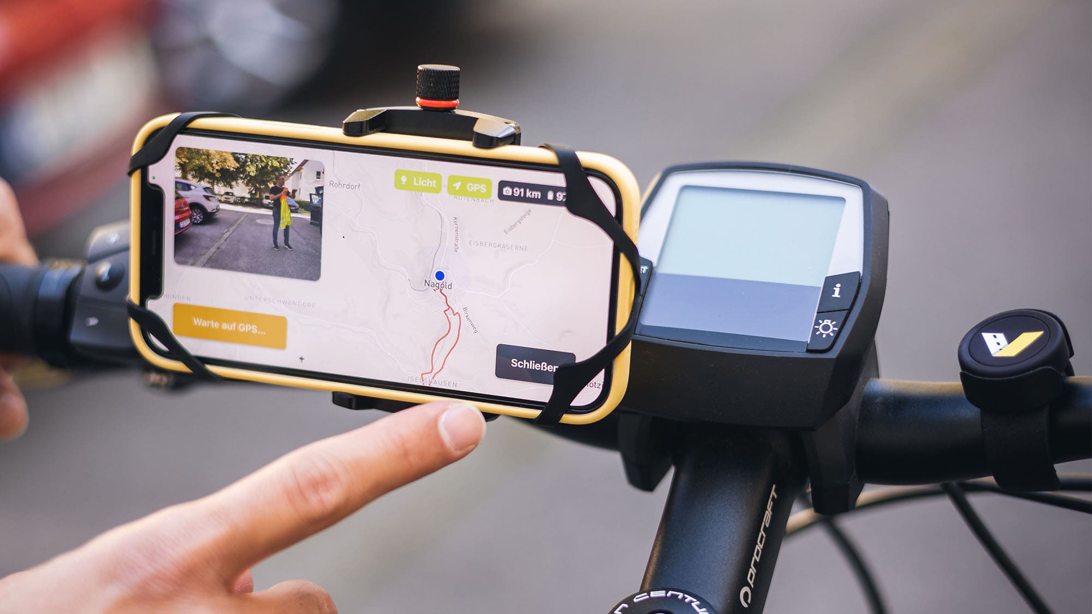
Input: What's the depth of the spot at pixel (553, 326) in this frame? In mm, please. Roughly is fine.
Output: The camera is 395 mm from the spot at pixel (553, 326).
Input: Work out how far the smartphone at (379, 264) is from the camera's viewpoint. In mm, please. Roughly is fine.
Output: Close to 409 mm.
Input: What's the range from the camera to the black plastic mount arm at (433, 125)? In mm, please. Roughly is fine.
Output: The black plastic mount arm at (433, 125) sits about 396 mm away.
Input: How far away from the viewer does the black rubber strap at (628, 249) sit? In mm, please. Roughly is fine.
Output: Around 380 mm.
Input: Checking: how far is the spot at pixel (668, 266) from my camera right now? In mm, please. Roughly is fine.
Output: The camera is 416 mm from the spot at pixel (668, 266).
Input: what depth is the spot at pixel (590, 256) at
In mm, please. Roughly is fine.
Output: 387 mm or so.
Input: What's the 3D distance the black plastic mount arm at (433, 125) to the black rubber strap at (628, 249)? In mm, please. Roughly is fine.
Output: 68 mm
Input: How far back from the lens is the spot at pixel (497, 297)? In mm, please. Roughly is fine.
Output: 398 mm or so.
